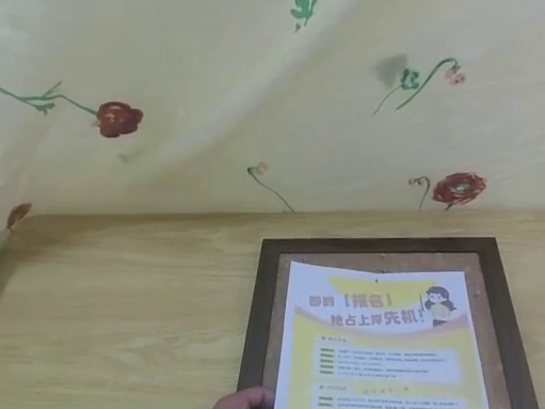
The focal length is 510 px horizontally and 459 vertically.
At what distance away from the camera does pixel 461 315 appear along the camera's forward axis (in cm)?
54.4

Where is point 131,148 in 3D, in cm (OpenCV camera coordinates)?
(-17.4, -7.6, 66.2)

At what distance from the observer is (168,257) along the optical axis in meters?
0.69

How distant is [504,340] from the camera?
20.20 inches

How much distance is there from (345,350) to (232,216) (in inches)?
11.94

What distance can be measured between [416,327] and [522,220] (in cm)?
24.7

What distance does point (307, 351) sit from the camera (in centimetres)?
52.6

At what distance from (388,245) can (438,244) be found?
64 mm

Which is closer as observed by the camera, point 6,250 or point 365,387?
point 365,387

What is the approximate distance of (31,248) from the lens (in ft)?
2.41

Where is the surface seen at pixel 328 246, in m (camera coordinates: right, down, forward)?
(0.073, 0.061, 0.650)

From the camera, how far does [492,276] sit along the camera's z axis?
22.51 inches

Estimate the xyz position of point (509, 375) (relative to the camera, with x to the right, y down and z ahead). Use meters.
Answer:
(0.243, 0.194, 0.485)

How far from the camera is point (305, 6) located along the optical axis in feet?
1.57

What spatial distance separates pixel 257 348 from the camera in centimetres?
55.3

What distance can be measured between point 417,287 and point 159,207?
39.2 cm

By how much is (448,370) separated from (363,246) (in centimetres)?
20.7

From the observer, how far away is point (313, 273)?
1.963 ft

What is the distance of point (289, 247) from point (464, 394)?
285mm
